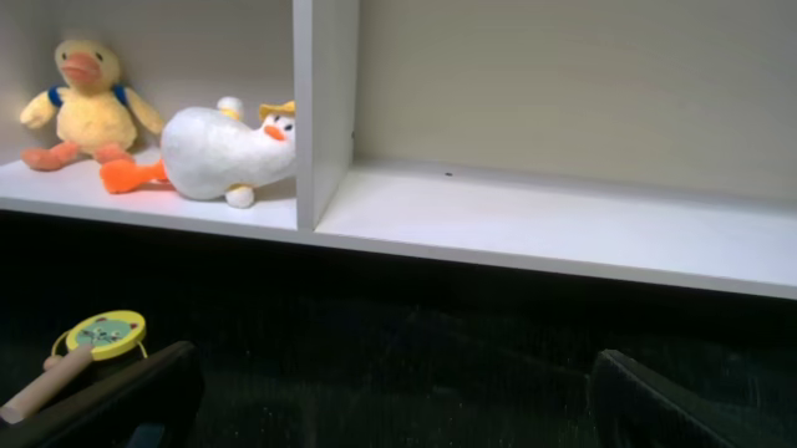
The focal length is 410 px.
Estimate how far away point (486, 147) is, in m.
0.478
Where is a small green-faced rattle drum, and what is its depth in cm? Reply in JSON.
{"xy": [108, 334], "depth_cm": 29.7}
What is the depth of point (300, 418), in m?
0.264
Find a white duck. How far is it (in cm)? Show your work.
Location: (226, 157)
Endpoints: (195, 199), (202, 108)
Size in pixels = sqrt((202 - 195)^2 + (199 - 108)^2) = 91 px
Actual size: about 7.2 cm
Distance from the camera = focal length * actual size / size in pixels = 410 * 7.2 / 91 = 32.4 cm
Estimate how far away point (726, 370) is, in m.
0.320
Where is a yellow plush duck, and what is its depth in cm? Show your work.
Location: (92, 103)
Endpoints: (79, 41), (94, 158)
Size in pixels = sqrt((94 - 79)^2 + (158 - 41)^2) = 118 px
Actual size: about 11.2 cm
Distance from the camera = focal length * actual size / size in pixels = 410 * 11.2 / 118 = 38.9 cm
